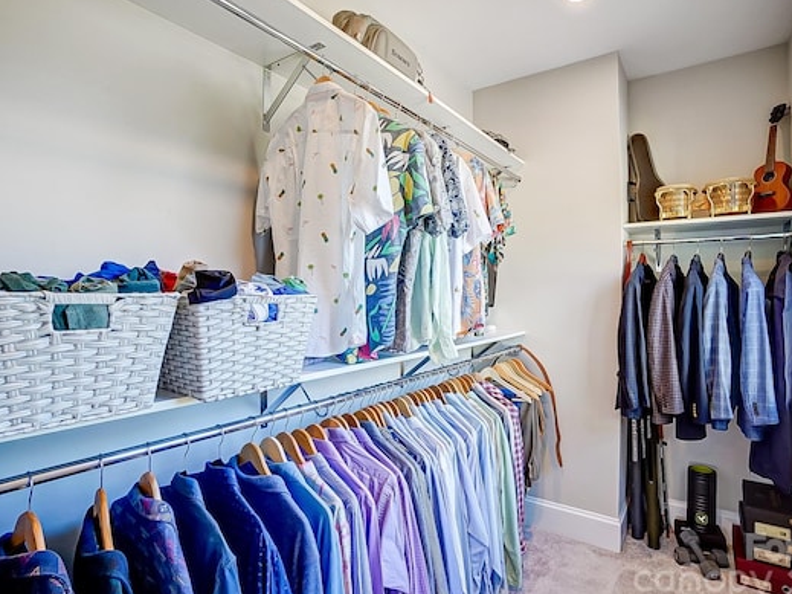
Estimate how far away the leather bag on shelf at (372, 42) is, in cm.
149.9
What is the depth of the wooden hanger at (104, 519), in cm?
83.3
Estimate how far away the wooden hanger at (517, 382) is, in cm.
227.9
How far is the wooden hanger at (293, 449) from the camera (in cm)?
121.3
